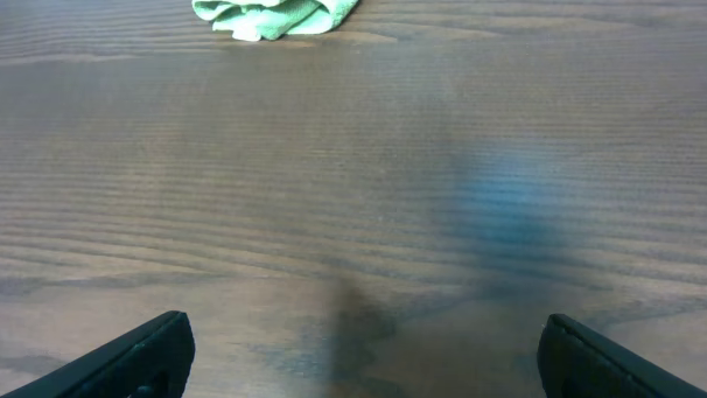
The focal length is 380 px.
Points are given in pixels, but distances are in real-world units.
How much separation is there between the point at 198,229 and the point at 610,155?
0.23 meters

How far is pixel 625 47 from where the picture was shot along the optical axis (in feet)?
0.78

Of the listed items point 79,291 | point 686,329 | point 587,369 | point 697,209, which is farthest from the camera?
point 79,291

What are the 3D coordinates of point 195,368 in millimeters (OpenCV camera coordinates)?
(-76, 81, 182)

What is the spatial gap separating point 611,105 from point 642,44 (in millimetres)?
59

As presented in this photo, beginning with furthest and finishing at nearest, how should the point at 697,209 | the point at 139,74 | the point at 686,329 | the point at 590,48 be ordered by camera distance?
the point at 139,74, the point at 590,48, the point at 697,209, the point at 686,329

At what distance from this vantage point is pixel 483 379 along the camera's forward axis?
159 mm

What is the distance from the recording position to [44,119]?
0.968 ft

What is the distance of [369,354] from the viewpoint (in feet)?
0.56

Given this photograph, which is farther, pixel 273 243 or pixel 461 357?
pixel 273 243

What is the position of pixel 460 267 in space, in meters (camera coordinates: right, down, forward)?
(0.052, 0.034, 0.185)

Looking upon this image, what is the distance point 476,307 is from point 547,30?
0.20 meters

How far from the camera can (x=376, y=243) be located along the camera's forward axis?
198 millimetres

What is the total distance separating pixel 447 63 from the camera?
25.5cm

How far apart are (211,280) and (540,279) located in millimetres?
166

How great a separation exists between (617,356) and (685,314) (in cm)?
13.1

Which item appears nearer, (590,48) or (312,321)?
(312,321)

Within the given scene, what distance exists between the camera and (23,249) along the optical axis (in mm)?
235

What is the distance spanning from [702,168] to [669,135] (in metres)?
0.02

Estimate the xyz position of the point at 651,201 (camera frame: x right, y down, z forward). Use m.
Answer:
(0.150, 0.001, 0.185)

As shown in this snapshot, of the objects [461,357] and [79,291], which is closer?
[461,357]

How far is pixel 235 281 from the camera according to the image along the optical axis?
0.20 meters

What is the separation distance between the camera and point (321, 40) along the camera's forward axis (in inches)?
11.38
